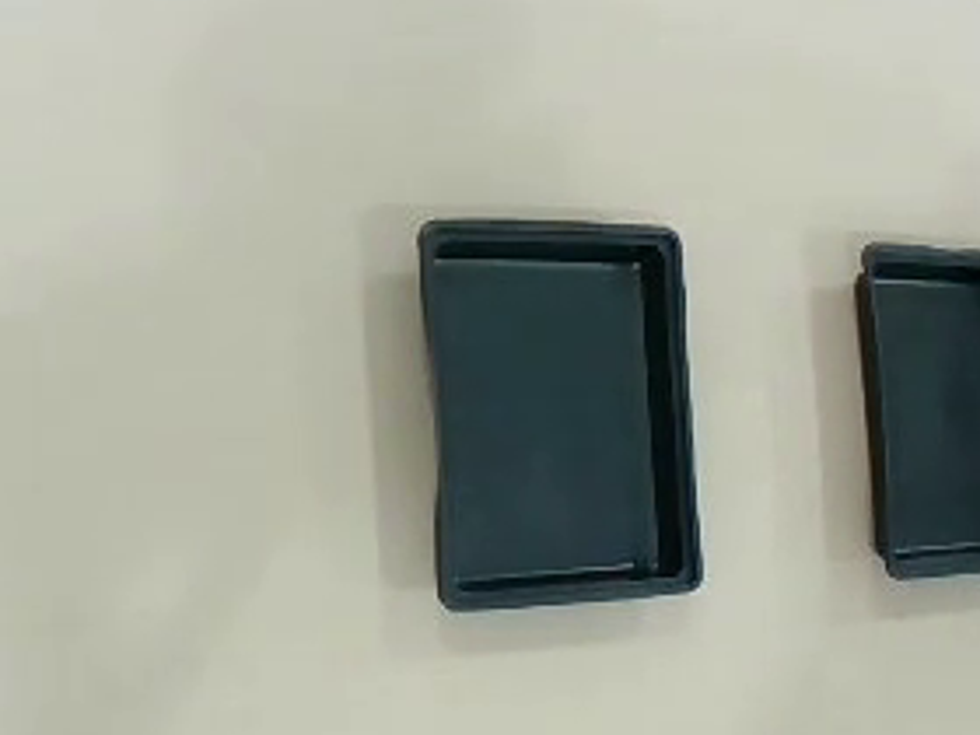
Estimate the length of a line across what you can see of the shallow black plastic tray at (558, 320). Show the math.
Real size ≈ 18.8 cm
Edge pixels: (549, 226), (571, 599)
Apparent size = √((571 − 549)² + (599 − 226)²) = 374 px
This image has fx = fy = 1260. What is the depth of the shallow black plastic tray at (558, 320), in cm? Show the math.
Depth = focal length × real size ÷ apparent size = 1260 × 18.8 ÷ 374 = 63.3 cm
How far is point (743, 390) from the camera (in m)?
0.68
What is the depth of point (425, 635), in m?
0.62
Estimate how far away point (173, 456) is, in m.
0.58
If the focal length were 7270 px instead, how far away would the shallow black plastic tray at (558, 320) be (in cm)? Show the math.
Depth = focal length × real size ÷ apparent size = 7270 × 18.8 ÷ 374 = 365.4 cm
